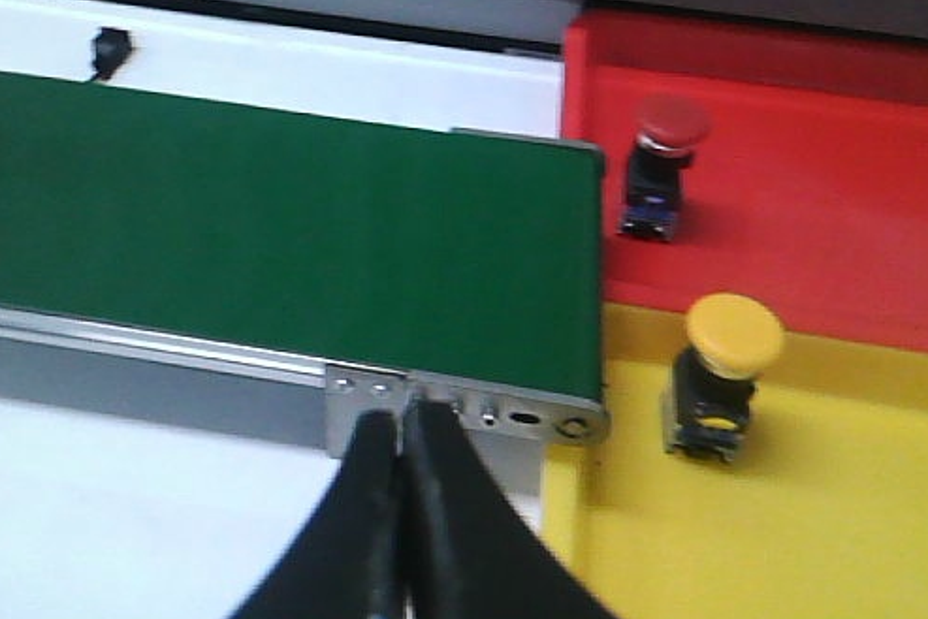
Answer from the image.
The yellow button at [735, 333] is the target; the vertical direction the yellow tray at [827, 567] needs to travel in the image is up.
The vertical direction in the picture that takes the red tray at [844, 187] to the yellow tray at [827, 567] is down.
the yellow button at [735, 333] is the destination; in depth from the camera, the red tray at [844, 187] goes closer
